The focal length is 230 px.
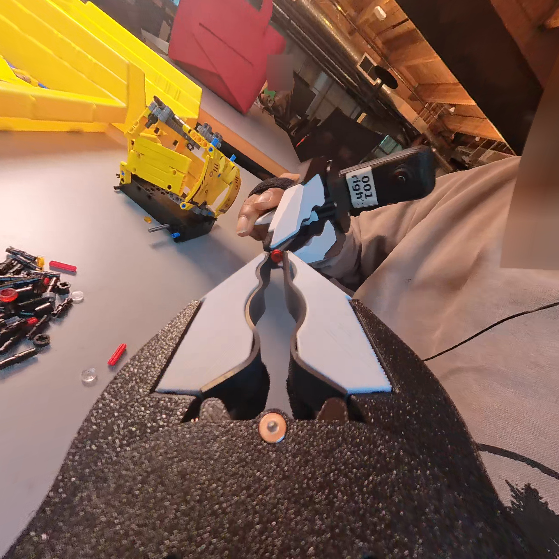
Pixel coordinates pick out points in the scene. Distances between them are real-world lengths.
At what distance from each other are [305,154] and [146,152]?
1.176 meters

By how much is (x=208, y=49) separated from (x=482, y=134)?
615.6 centimetres

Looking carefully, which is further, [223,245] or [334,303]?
[223,245]

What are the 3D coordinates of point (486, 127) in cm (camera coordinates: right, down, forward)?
(403.8, -297.0, 457.9)

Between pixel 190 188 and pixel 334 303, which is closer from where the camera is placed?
pixel 334 303

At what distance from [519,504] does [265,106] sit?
4.475 metres

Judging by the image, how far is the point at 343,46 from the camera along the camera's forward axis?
4.756 m

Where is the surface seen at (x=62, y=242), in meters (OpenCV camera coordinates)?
(-0.184, -0.032, 0.200)

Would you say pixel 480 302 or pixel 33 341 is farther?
pixel 480 302

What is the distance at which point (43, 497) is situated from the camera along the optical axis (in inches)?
4.26

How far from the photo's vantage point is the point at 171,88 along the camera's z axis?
1.665 feet

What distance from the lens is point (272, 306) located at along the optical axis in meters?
0.306

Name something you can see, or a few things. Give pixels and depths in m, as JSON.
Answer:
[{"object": "small round red stud", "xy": [275, 255], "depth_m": 0.144}, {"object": "grey table", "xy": [90, 217], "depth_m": 0.234}]

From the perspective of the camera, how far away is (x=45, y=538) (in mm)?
40

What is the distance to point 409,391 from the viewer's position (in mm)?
64

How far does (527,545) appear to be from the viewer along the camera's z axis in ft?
0.452

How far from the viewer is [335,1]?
4842mm

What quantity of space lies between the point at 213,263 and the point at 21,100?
23.5 centimetres
